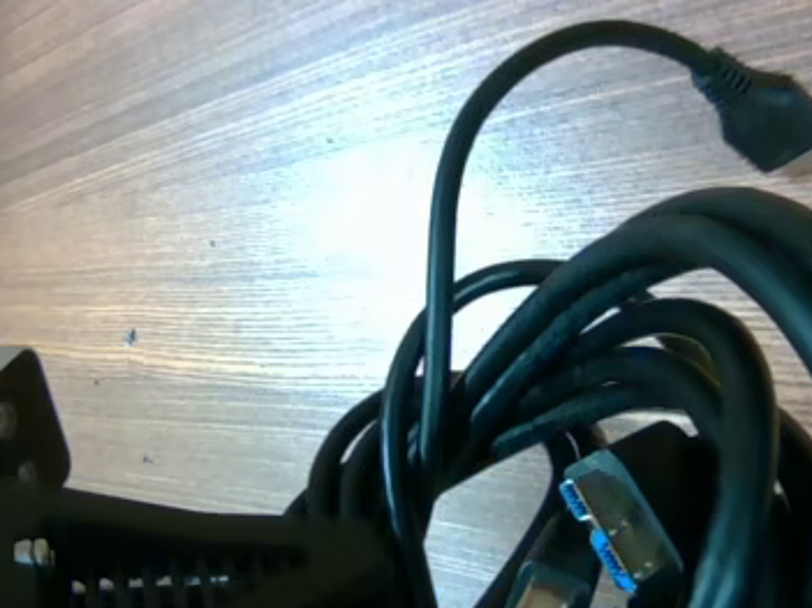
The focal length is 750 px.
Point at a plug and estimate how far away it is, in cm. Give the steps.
Pixel: (773, 119)
Opposite edges: (711, 61), (808, 157)
Apparent span = √((808 - 711)² + (157 - 61)²) = 136 px
Physical span ≈ 3.9 cm
Distance = focal length · physical span / apparent span = 750 · 3.9 / 136 = 21.5 cm
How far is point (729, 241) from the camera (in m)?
0.101
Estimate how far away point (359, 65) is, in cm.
31.4
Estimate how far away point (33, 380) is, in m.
0.199
